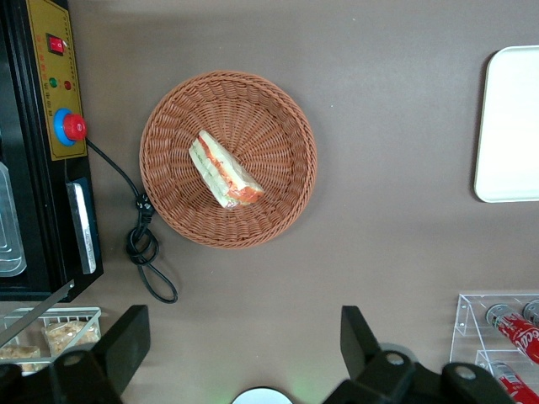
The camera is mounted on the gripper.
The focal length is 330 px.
Give me the depth of the sandwich at pixel 222,171. [cm] A rough figure will do.
50
Could you tell me the width of the basket at pixel 278,108? [cm] A rough figure will do.
29
Depth reading at the basket at pixel 278,108? [cm] A rough figure will do.
53
